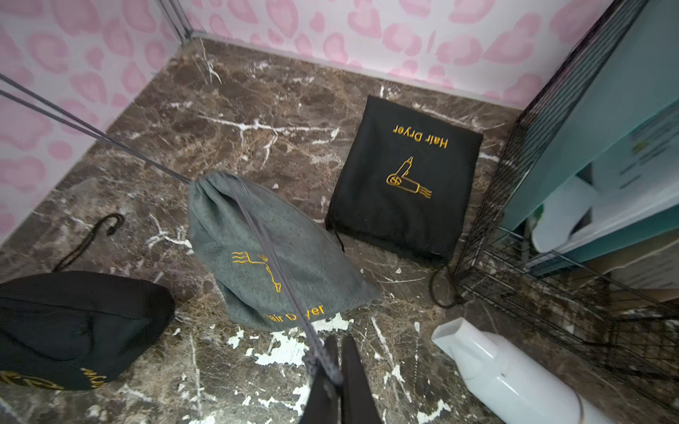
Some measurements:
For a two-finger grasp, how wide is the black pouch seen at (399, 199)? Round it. 19 cm
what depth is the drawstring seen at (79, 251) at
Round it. 36 cm
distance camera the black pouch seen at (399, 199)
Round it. 37 cm
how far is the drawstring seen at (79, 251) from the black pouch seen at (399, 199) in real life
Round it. 50 cm
